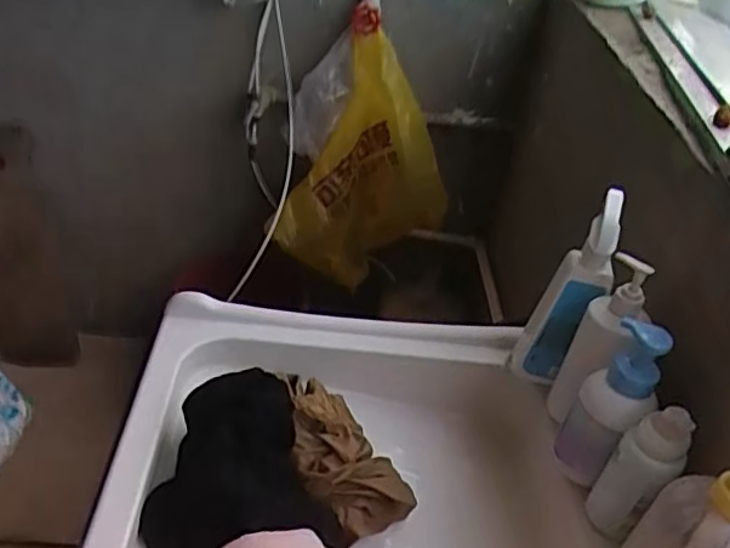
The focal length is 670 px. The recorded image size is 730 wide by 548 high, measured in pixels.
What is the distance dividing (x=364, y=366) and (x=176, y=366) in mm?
250

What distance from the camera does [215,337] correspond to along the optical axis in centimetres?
90.4

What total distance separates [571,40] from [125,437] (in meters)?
1.097

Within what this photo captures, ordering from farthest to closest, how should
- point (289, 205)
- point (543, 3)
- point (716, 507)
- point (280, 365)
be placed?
point (289, 205) > point (543, 3) > point (280, 365) > point (716, 507)

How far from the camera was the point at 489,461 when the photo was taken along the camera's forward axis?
100.4 cm

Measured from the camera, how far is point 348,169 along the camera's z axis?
61.96 inches

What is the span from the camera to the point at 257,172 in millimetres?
1667

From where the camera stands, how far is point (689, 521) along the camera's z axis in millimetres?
522

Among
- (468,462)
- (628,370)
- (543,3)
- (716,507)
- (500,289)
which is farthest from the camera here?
(500,289)

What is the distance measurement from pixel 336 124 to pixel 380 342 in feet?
2.371

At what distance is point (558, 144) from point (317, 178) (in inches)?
21.96

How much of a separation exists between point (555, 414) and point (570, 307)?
0.472ft

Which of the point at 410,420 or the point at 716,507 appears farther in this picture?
the point at 410,420

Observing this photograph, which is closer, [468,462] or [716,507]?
[716,507]

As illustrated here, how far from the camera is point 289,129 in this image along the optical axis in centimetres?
155.3

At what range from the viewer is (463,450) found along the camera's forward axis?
999 millimetres

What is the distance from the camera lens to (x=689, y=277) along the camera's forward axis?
0.761m

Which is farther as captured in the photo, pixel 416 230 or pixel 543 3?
pixel 416 230

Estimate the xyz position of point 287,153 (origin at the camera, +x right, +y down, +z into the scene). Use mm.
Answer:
(-186, -291, 1627)

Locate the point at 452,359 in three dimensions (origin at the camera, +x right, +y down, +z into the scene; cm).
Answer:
(12.1, 11.8, 92.8)

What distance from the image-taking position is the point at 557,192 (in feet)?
5.307

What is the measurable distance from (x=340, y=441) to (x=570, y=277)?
13.07 inches

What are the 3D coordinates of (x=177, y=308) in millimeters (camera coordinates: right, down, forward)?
(-255, 47, 911)
